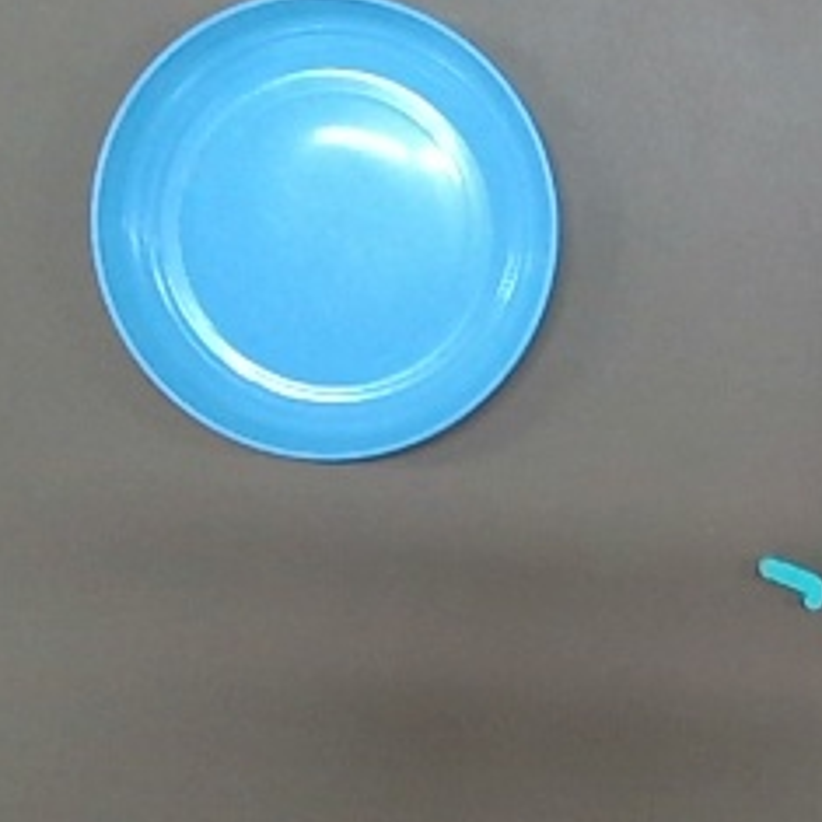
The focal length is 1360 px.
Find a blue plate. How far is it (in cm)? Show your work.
Pixel: (320, 190)
Edge pixels: (92, 225), (554, 225)
Size in pixels = 554 - 92 = 462 px
Actual size: about 19.9 cm
Depth = focal length * actual size / size in pixels = 1360 * 19.9 / 462 = 58.6 cm
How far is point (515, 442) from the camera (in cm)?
61.1
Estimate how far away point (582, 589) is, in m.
0.617
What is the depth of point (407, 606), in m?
0.619
